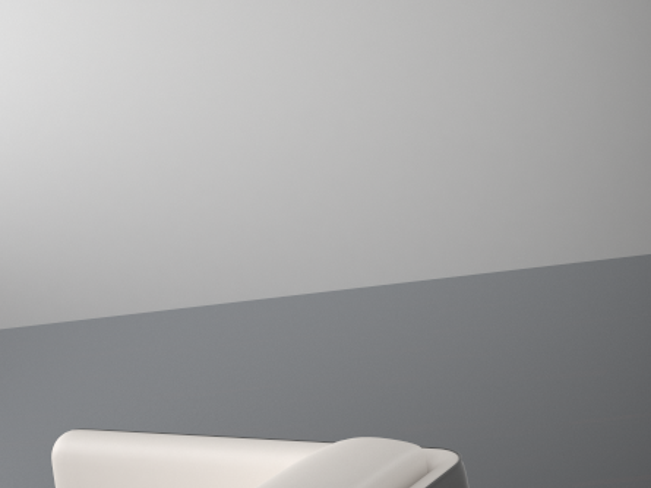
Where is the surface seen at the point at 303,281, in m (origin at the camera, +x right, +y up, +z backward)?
(-0.11, -0.19, -6.89)

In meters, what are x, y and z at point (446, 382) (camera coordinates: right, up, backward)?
(0.45, -0.51, -4.87)

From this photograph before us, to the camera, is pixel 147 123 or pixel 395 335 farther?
pixel 147 123

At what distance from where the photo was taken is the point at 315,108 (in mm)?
6713

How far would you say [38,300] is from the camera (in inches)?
281

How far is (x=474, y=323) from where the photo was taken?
569 cm

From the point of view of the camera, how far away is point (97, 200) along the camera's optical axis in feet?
22.9

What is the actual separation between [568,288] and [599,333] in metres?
0.89

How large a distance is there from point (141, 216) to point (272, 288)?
31.3 inches

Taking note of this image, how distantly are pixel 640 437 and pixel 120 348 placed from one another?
119 inches

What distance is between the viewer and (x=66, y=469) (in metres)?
2.53

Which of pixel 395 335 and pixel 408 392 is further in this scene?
pixel 395 335

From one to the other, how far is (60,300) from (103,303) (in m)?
0.23

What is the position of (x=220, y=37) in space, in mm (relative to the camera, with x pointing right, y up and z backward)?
(-552, 1081, -6727)

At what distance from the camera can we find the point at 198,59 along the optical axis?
677 centimetres

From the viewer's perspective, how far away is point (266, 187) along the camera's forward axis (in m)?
6.83

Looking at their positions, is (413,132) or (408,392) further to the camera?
(413,132)

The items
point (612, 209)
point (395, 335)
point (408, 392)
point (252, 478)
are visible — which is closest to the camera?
point (252, 478)

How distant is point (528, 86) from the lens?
21.4 ft

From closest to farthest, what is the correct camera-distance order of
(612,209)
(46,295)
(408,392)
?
(408,392) < (612,209) < (46,295)

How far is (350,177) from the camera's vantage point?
6752mm

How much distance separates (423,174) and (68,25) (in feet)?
6.67

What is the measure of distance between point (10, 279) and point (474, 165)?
2.57 meters
